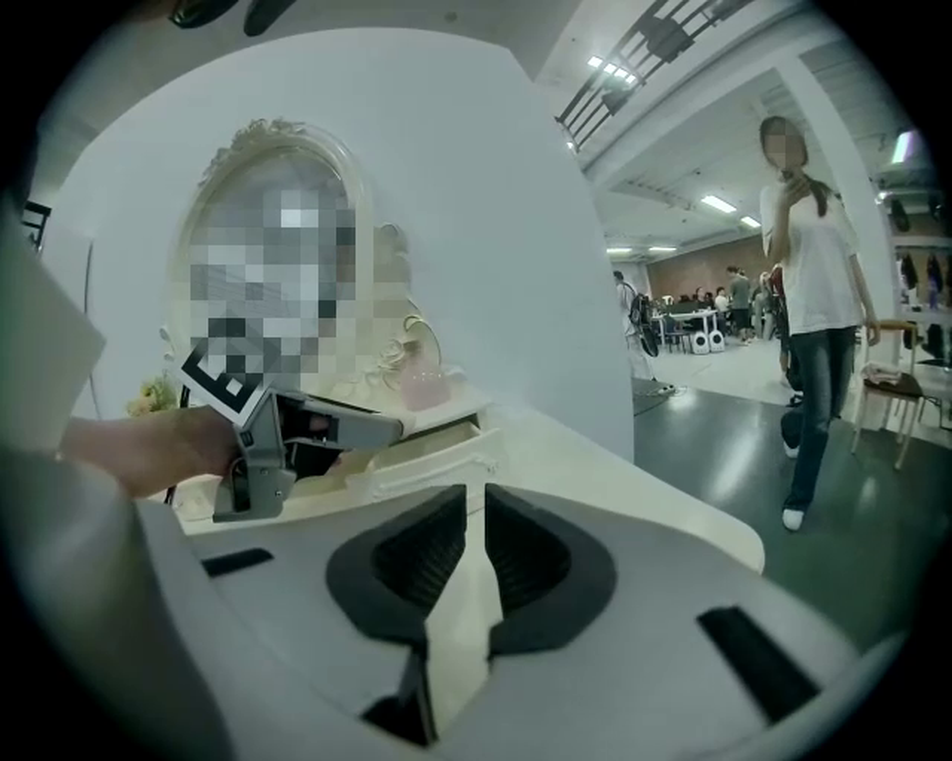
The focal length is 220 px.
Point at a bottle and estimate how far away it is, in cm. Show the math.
Pixel: (424, 387)
Edges: (400, 380), (438, 367)
Span in the image = √((438 - 400)² + (380 - 367)²) = 40 px
Real span ≈ 6.4 cm
Distance from the camera = focal length × real span / span in the image = 220 × 6.4 / 40 = 35.2 cm
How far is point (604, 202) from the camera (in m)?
2.63
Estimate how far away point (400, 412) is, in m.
0.35
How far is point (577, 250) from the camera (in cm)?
48.8
